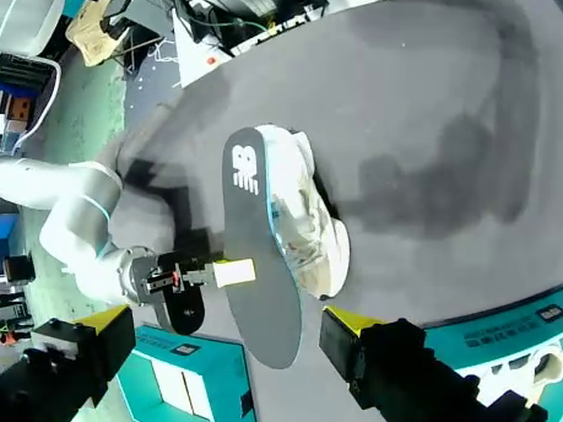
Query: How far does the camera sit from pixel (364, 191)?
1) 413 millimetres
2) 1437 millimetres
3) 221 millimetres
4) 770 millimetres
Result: 1
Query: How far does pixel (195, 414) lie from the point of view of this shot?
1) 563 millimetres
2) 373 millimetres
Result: 1
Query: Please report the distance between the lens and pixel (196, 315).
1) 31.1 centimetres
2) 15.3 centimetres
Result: 1
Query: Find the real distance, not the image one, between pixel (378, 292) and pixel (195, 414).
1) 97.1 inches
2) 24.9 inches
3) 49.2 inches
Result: 2
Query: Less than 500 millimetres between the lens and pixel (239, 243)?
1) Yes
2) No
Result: 1
